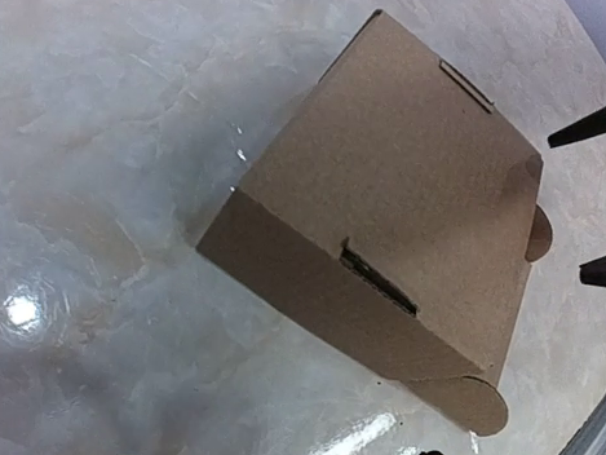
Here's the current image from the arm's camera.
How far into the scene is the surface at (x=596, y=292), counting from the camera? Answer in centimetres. Maybe 28.4 centimetres.
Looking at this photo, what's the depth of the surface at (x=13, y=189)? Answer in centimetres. The depth is 15.2 centimetres.
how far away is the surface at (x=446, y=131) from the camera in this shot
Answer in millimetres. It's about 164 millimetres away.
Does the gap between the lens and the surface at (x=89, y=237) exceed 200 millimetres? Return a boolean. false
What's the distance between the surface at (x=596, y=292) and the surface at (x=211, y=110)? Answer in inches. It comes to 11.3 inches.
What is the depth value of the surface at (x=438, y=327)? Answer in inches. About 5.3 inches.
